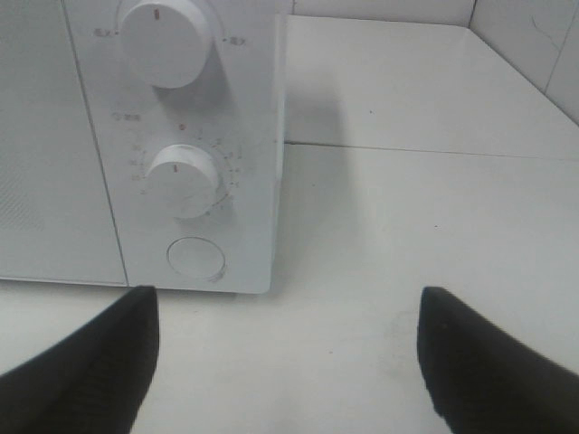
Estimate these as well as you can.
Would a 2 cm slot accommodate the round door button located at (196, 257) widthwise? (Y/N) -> N
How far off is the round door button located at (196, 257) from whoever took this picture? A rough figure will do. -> 11 in
